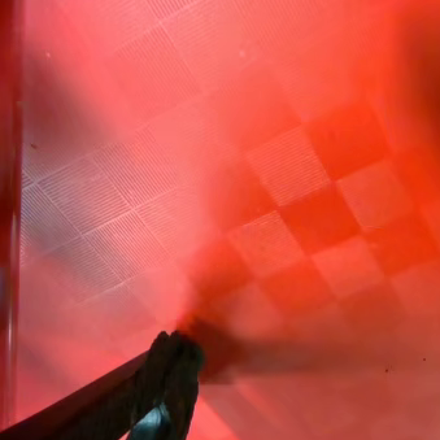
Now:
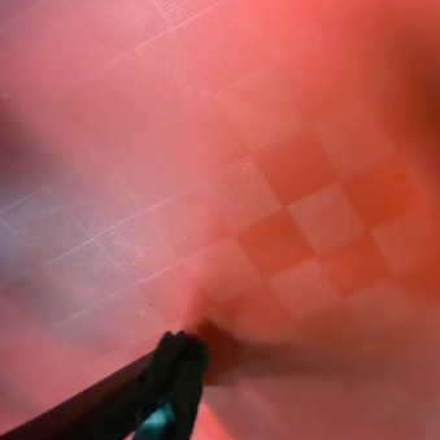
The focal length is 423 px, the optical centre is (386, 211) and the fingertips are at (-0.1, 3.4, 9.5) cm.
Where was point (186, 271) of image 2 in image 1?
[227, 245]
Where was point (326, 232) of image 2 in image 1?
[374, 209]
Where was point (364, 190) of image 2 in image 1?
[417, 165]
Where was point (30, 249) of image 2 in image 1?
[69, 219]
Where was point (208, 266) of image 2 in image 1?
[249, 241]
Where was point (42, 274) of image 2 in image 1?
[80, 244]
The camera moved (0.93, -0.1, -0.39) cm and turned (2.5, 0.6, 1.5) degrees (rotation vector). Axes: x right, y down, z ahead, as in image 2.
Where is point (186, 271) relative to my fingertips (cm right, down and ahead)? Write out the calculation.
Match in image 1: (227, 245)
Lens distortion: small
Corrected for the turn = (227, 245) rotated by (-2.5, -0.6, -1.5) degrees = (222, 268)
Shift in x = 222 − 186 = 36 px
Pixels from centre = 222 − 386 = -164 px
Depth = (focal length × move right − pixels from centre × move ahead) ÷ shift = (423 × 0.93 − (-164) × (-0.39)) ÷ 36 = (393.39 − 63.96) ÷ 36 = 329.43 ÷ 36 = 9.2 cm
Right of the camera = (x − centre x) × depth ÷ focal length = (186 − 386) × 9.2 ÷ 423 = -4.3 cm
Down from the camera = (y − centre y) × depth ÷ focal length = (271 − 211) × 9.2 ÷ 423 = 1.3 cm
From the fingertips = (right, down, depth) − fingertips = (-4.3, 1.3, 9.2) − (-0.1, 3.4, 9.5) = (-4.2, -2.1, -0.3) cm
Between the fingers? no
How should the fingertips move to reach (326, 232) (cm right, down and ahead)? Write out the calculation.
Match in image 1: (374, 209)
Lens distortion: small
Corrected for the turn = (374, 209) rotated by (-2.5, -0.6, -1.5) degrees = (370, 228)
Shift in x = 370 − 326 = 44 px
Pixels from centre = 370 − 386 = -16 px
Depth = (focal length × move right − pixels from centre × move ahead) ÷ shift = (423 × 0.93 − (-16) × (-0.39)) ÷ 44 = (393.39 − 6.24) ÷ 44 = 387.15 ÷ 44 = 8.8 cm
Right of the camera = (x − centre x) × depth ÷ focal length = (326 − 386) × 8.8 ÷ 423 = -1.2 cm
Down from the camera = (y − centre y) × depth ÷ focal length = (232 − 211) × 8.8 ÷ 423 = 0.4 cm
From the fingertips = (right, down, depth) − fingertips = (-1.2, 0.4, 8.8) − (-0.1, 3.4, 9.5) = (-1.1, -3.0, -0.7) cm
Between the fingers? no
